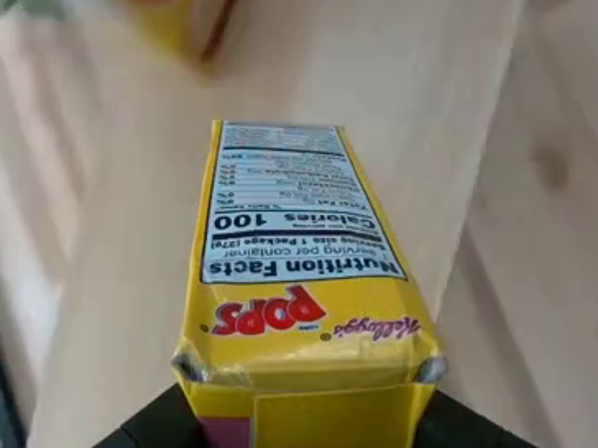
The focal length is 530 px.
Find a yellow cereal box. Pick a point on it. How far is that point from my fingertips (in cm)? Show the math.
Where the fingertips would meet: pixel (303, 388), depth ≈ 11.0 cm
Yellow cereal box: pixel (298, 256), depth ≈ 9.1 cm
Forward = object depth - fingertip depth = 9.1 - 11.0 = -1.9 cm
Right of the fingertips ≈ -0.3 cm
Down from the fingertips ≈ -2.6 cm
Total distance = √(forward² + right² + down²) = √((-1.9)² + (-0.3)² + (-2.6)²) = 3.2 cm
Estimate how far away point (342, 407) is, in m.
0.076
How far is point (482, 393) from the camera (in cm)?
36.9
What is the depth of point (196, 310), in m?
0.079
